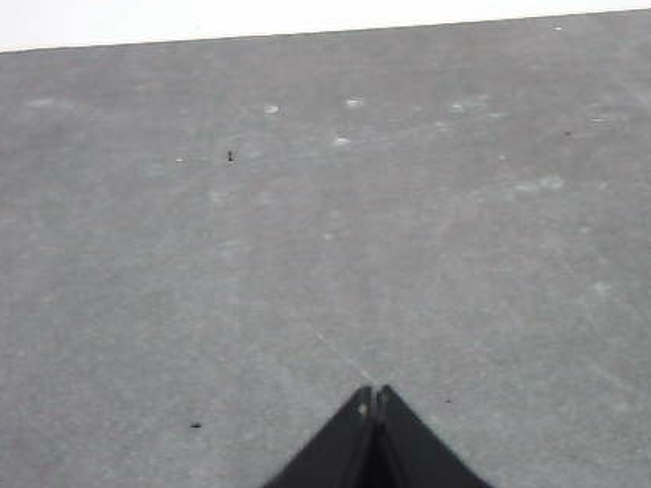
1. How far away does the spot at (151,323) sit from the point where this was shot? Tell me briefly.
Close to 0.334 m.
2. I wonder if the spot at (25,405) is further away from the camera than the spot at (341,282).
no
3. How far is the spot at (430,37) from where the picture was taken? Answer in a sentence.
It's about 0.686 m away.
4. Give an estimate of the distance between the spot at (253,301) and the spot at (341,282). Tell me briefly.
Roughly 0.044 m in a straight line.
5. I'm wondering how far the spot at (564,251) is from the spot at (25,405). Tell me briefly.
Roughly 0.262 m in a straight line.
